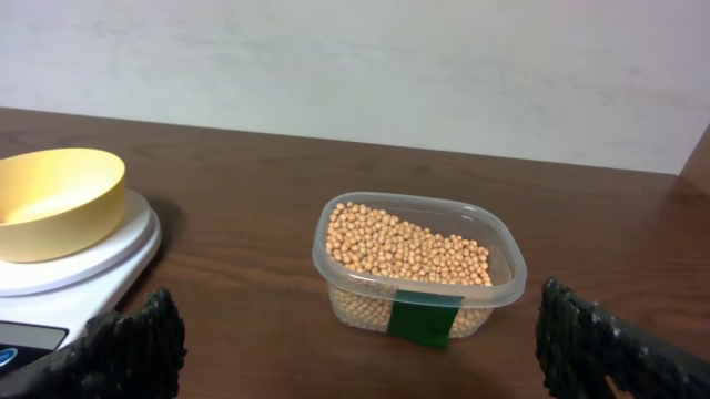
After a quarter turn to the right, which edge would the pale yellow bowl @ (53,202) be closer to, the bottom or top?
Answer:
top
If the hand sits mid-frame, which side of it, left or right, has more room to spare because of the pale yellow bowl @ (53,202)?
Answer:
right
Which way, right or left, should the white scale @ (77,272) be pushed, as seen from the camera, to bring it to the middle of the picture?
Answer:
right
